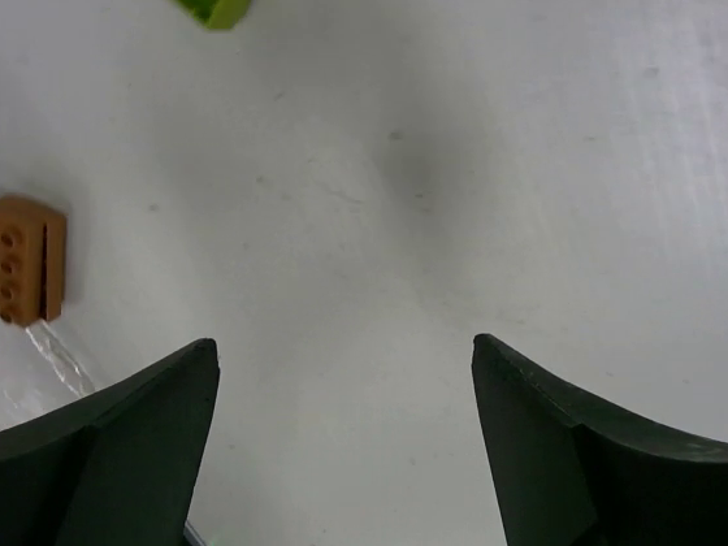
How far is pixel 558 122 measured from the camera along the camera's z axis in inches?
7.39

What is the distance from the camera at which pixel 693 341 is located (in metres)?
0.21

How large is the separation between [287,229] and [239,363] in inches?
3.39

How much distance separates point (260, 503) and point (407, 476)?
104mm

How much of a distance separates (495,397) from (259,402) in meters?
0.19

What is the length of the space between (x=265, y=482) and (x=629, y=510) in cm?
28.5

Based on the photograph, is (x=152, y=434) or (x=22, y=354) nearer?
(x=152, y=434)

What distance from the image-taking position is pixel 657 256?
19.9 centimetres

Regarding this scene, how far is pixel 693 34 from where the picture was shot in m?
0.17

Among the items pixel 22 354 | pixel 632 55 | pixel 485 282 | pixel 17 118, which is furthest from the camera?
pixel 22 354

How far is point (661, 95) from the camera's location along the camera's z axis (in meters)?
0.18

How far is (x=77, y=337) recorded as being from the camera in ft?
0.97

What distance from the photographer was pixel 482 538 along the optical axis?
11.33 inches

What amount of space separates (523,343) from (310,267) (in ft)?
0.34

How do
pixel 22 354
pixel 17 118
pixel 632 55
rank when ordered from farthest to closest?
pixel 22 354 > pixel 17 118 > pixel 632 55

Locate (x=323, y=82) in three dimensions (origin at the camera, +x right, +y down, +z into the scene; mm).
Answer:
(-16, -75, 202)

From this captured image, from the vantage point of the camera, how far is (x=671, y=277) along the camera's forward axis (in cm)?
20.1

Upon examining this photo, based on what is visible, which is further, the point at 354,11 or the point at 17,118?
the point at 17,118

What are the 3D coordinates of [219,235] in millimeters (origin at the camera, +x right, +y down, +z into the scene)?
(-69, -18, 244)

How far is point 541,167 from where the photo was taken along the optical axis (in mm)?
196

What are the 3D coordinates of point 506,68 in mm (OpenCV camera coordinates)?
(51, -73, 184)

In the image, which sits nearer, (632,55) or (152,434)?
(152,434)

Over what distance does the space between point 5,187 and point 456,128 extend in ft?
0.76
